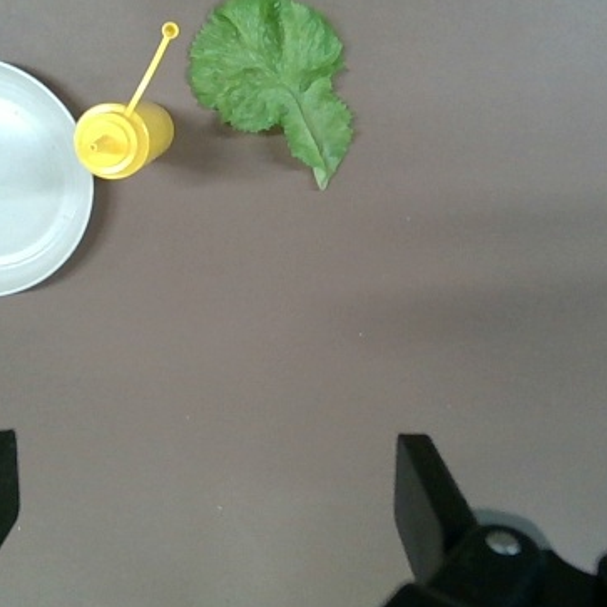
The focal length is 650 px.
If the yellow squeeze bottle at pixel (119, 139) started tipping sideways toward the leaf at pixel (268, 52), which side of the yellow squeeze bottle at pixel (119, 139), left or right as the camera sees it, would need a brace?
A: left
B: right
B: right
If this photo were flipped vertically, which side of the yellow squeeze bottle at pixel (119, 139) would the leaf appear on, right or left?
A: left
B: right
B: right
